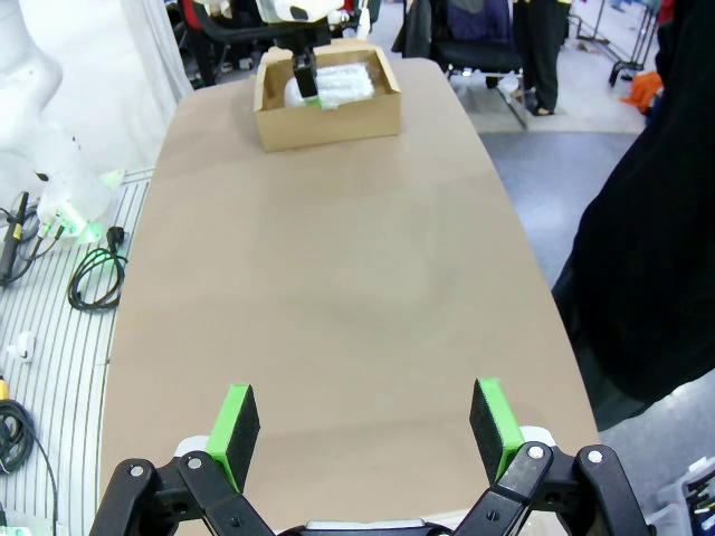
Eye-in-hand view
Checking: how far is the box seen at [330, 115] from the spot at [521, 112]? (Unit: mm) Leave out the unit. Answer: 2032
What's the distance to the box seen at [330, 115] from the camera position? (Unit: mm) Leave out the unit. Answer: 636
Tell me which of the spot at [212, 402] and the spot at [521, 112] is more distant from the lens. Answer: spot at [521, 112]
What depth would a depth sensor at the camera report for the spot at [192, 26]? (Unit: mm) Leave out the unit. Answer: 1584
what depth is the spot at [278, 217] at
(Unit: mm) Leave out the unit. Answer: 593
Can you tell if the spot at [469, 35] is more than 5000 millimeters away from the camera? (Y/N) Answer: N
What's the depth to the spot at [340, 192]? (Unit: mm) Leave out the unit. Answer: 615
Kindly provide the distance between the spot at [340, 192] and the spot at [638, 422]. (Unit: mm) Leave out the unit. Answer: 1401
